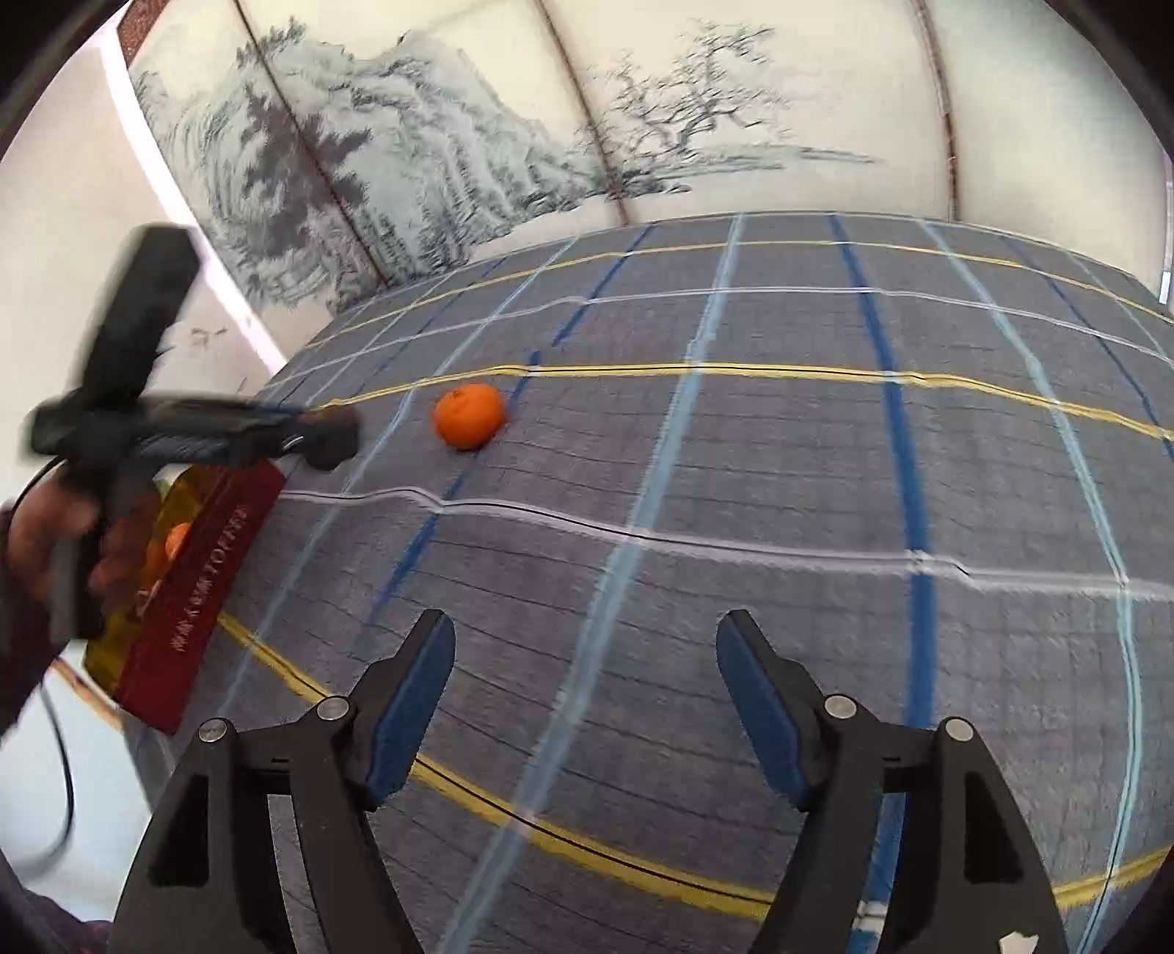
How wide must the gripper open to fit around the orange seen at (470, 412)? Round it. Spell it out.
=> Four centimetres
